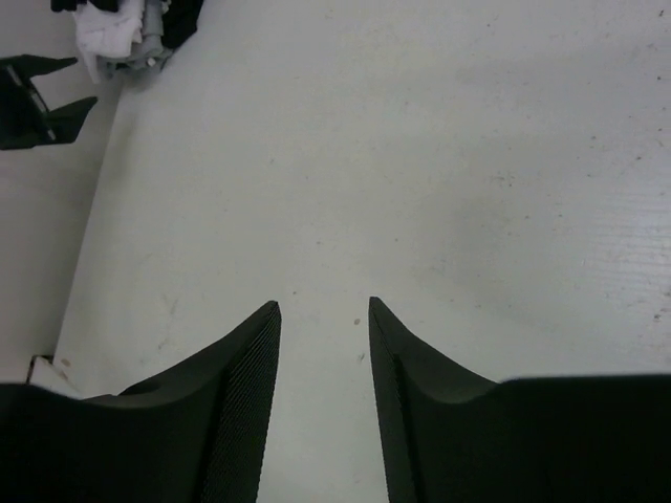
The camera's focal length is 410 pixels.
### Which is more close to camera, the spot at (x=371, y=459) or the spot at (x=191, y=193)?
the spot at (x=371, y=459)

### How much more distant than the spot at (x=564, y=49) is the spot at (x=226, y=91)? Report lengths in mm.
around 215 mm

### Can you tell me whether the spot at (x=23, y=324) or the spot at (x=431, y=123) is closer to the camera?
the spot at (x=431, y=123)

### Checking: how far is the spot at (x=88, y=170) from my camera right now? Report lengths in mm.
around 692 mm

